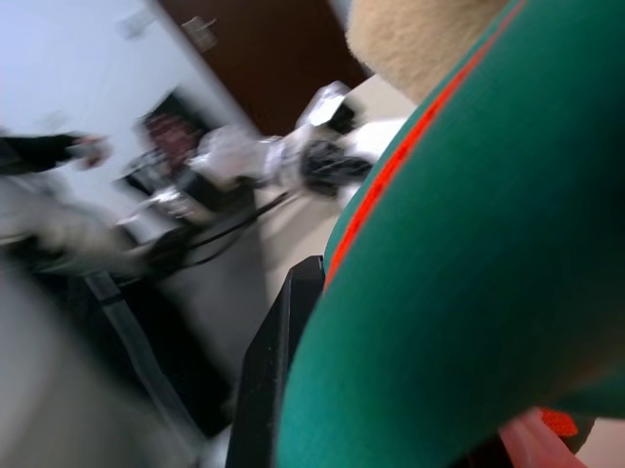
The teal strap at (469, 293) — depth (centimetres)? 5.2 cm
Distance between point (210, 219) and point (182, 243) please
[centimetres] 4.9 cm
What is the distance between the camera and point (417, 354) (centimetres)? 5.4 cm
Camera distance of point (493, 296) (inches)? 2.1 in
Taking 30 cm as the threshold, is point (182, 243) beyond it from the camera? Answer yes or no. yes
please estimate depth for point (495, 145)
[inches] 2.0 in
